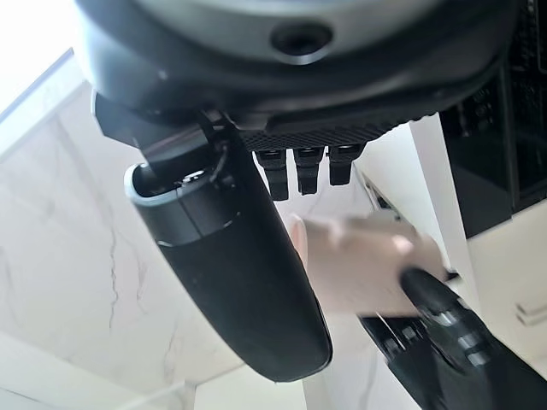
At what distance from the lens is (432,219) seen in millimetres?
441

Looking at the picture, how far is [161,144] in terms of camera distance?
0.06 metres

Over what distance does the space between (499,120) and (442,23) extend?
473 mm

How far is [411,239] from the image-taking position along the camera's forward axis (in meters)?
0.21

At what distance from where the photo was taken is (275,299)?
0.07 m

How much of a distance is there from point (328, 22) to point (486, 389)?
203 millimetres

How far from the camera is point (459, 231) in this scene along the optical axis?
0.44 metres

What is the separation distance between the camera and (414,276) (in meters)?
0.20

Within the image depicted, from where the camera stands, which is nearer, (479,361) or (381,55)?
(381,55)

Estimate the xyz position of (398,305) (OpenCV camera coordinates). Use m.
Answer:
(0.102, 0.076, 0.213)

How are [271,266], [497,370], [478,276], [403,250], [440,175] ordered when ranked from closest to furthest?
[271,266] → [497,370] → [403,250] → [440,175] → [478,276]

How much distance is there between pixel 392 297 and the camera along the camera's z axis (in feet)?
0.69

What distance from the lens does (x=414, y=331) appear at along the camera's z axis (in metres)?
0.23

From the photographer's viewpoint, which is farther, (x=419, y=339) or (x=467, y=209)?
(x=467, y=209)

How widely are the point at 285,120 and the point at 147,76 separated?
26 mm

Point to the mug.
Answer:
(363, 266)

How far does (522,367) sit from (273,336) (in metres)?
0.17

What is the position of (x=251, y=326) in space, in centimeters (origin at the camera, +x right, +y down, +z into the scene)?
(-0.7, 3.2, 7.2)
